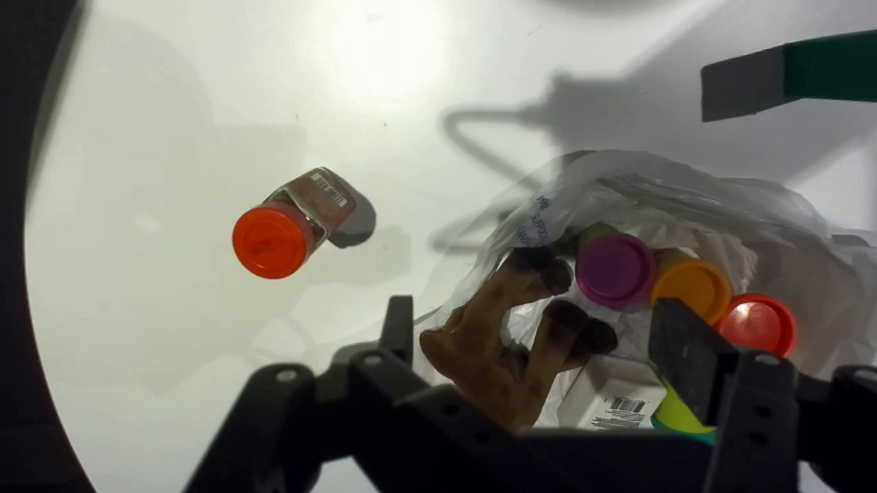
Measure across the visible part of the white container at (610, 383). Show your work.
True size ≈ 7.3 cm
Edges: (566, 392), (665, 392)
Size in the image = 665 - 566 = 99 px
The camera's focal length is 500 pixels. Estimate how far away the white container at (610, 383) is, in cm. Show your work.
Depth = focal length · true size / size in the image = 500 · 7.3 / 99 = 36.9 cm
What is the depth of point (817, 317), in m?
0.359
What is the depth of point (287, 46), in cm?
35.6
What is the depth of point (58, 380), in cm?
47.4
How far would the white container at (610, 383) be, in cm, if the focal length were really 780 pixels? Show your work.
Depth = focal length · true size / size in the image = 780 · 7.3 / 99 = 57.5 cm
